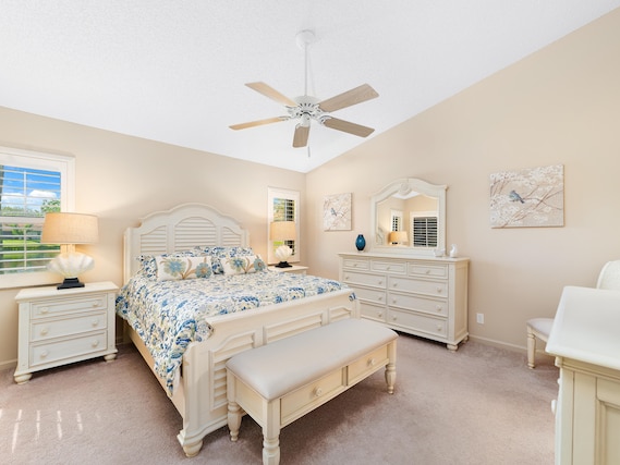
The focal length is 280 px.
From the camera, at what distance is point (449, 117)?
11.4 ft

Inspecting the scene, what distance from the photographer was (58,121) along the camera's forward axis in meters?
2.96

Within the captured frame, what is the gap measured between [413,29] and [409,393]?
3.05 meters

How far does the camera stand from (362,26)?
7.63ft

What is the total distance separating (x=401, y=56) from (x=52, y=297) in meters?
3.91

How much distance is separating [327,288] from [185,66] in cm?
233

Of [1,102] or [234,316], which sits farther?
[1,102]

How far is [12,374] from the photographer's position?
8.48 feet

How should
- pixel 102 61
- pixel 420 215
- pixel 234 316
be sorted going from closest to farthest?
pixel 234 316, pixel 102 61, pixel 420 215

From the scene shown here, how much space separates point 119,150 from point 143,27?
1.68m

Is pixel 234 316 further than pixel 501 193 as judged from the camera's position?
No

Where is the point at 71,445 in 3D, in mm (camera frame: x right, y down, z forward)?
(-1462, 1311, 1754)

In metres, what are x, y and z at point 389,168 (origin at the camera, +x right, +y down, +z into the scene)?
(1.15, -0.93, 4.09)

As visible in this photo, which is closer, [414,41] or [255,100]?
[414,41]

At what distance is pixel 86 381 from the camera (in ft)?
8.15

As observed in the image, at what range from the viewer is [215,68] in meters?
2.55

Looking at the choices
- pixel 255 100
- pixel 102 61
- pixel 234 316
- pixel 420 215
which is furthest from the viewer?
pixel 420 215

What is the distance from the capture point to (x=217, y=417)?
1834mm

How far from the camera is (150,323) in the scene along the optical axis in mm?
2243

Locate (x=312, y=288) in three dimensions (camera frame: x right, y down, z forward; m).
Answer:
(0.02, 0.50, 2.55)

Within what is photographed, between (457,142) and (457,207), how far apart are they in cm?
79

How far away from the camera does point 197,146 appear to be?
3869 millimetres

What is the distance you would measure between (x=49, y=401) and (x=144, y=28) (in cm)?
289
